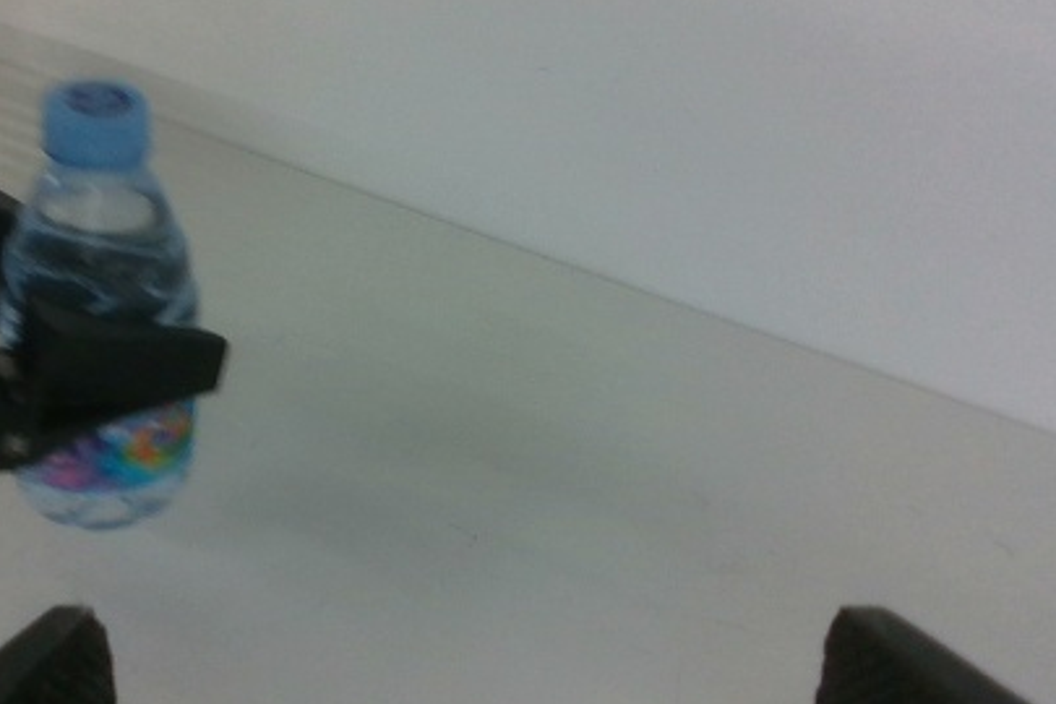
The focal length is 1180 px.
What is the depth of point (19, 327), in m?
0.355
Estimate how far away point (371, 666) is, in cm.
45.4
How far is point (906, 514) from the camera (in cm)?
52.2
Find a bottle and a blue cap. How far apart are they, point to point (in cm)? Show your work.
Bottle: pixel (92, 249), depth ≈ 35.2 cm
Blue cap: pixel (92, 108), depth ≈ 34.8 cm
Difference in the image plane ≈ 4.1 cm
Depth difference = 35.2 − 34.8 = 0.4 cm
Distance = √(difference in the image plane² + depth difference²) = √(4.1² + 0.4²) = 4.1 cm
